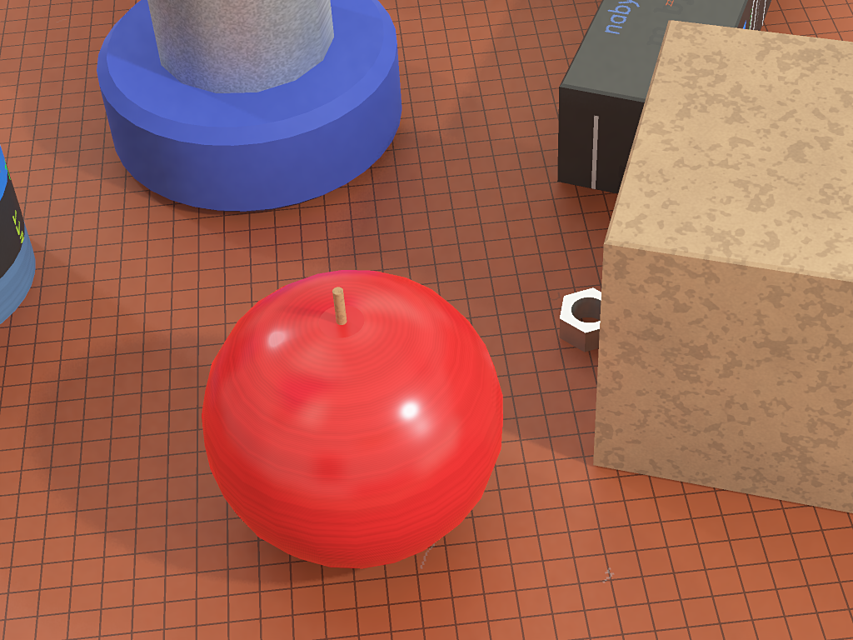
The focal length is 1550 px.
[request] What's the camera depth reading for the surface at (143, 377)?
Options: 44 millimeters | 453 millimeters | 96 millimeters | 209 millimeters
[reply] 453 millimeters
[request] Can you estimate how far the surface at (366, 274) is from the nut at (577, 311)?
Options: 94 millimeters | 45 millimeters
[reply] 94 millimeters
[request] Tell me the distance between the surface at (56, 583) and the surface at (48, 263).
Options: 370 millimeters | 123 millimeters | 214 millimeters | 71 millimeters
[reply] 123 millimeters
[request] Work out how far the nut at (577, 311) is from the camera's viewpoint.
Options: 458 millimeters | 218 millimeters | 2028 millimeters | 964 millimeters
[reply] 458 millimeters
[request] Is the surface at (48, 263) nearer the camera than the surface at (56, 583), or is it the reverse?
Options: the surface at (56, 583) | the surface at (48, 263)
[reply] the surface at (56, 583)
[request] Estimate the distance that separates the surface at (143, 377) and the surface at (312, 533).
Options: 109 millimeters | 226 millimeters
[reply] 109 millimeters
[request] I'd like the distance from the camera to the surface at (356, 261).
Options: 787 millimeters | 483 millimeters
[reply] 483 millimeters
